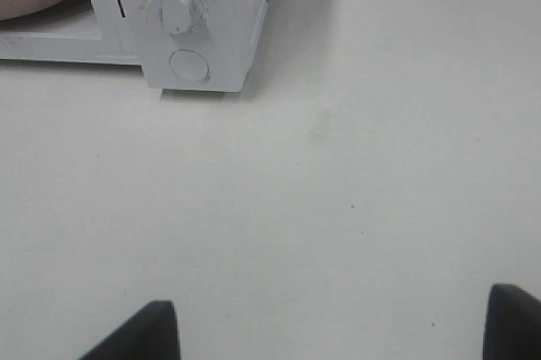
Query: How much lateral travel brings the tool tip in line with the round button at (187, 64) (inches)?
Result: 4 inches left
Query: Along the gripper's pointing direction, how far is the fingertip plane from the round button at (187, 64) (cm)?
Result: about 40 centimetres
